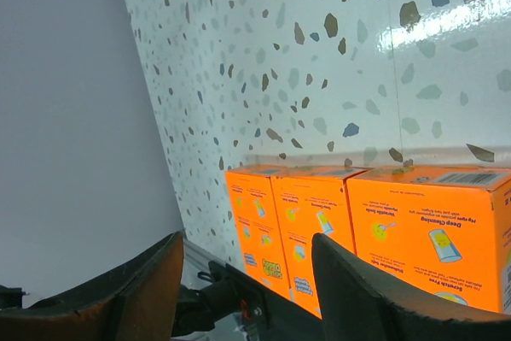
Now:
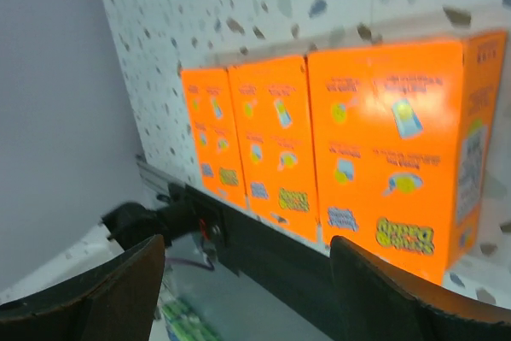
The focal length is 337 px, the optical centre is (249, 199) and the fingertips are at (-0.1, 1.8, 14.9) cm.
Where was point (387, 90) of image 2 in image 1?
[424, 220]
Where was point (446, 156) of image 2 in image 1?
[488, 284]
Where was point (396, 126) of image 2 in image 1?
[435, 251]
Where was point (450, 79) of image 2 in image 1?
[482, 219]
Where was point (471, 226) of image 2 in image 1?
out of view
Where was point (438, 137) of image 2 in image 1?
[478, 265]
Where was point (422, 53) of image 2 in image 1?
[453, 195]
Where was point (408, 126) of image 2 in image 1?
[446, 252]
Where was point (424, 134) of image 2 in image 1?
[463, 261]
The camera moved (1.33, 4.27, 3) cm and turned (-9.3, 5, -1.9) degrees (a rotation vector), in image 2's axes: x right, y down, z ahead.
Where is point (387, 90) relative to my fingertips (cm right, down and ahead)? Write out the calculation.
In image 1: (424, 220)
Lens distortion: small
Without the rotation = (424, 220) rotated by (9.3, -5, 1.9) degrees = (389, 171)
Disparity in y = 171 - 90 = 81 px
Pixels from centre = 171 - 199 = -28 px
Depth = (focal length * move down - pixels from centre * move ahead) / disparity = (337 * 4.27 - (-28) * 3) / 81 = (1438.99 - (-84)) / 81 = 1522.99 / 81 = 18.8 cm
Right of the camera = (x - centre x) * depth / focal length = (387 - 249) * 18.8 / 337 = 7.7 cm
Down from the camera = (y - centre y) * depth / focal length = (90 - 199) * 18.8 / 337 = -6.1 cm
From the fingertips = (right, down, depth) - fingertips = (7.7, -6.1, 18.8) - (-0.1, 1.8, 14.9) = (7.8, -7.9, 3.9) cm
Is that point where the fingertips would close? no
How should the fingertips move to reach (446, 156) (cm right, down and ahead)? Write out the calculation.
In image 1: (488, 284)
Lens distortion: small
Without the rotation = (488, 284) rotated by (9.3, -5, 1.9) degrees = (439, 231)
Disparity in y = 231 - 156 = 75 px
Pixels from centre = 231 - 199 = 32 px
Depth = (focal length * move down - pixels from centre * move ahead) / disparity = (337 * 4.27 - 32 * 3) / 75 = (1438.99 - 96) / 75 = 1342.99 / 75 = 17.9 cm
Right of the camera = (x - centre x) * depth / focal length = (446 - 249) * 17.9 / 337 = 10.5 cm
Down from the camera = (y - centre y) * depth / focal length = (156 - 199) * 17.9 / 337 = -2.3 cm
From the fingertips = (right, down, depth) - fingertips = (10.5, -2.3, 17.9) - (-0.1, 1.8, 14.9) = (10.6, -4.1, 3.0) cm
Is that point where the fingertips would close? no
